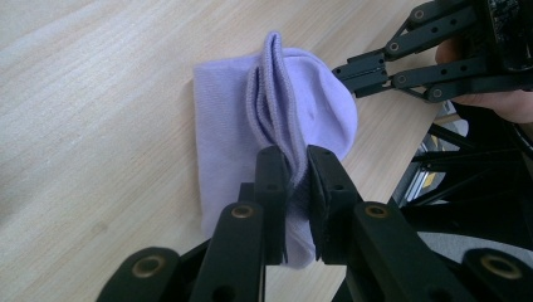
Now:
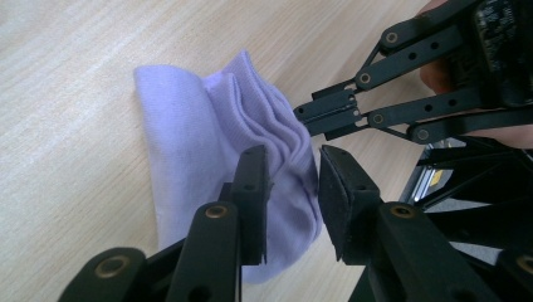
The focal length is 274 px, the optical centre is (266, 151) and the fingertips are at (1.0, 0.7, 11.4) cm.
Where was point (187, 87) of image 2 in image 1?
[249, 62]
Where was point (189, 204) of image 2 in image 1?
[249, 150]
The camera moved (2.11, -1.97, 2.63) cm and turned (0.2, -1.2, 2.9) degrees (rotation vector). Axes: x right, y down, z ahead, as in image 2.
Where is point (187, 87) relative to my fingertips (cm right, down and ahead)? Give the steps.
Same point in image 1: (249, 62)
Lens distortion: small
Without the rotation = (249, 62) rotated by (-0.2, 1.2, -2.9) degrees = (250, 64)
Disparity in x = 250 - 187 = 63 px
Pixels from centre = 250 - 266 = -16 px
Depth = (focal length * move right - pixels from centre * move ahead) / disparity = (274 * 2.11 - (-16) * 2.63) / 63 = (578.14 - (-42.08)) / 63 = 620.22 / 63 = 9.8 cm
Right of the camera = (x - centre x) * depth / focal length = (187 - 266) * 9.8 / 274 = -2.8 cm
Down from the camera = (y - centre y) * depth / focal length = (87 - 151) * 9.8 / 274 = -2.3 cm
From the fingertips = (right, down, depth) - fingertips = (-2.8, -2.3, 9.8) - (1.0, 0.7, 11.4) = (-3.8, -3.0, -1.6) cm
Would the fingertips close on that exact spot? no
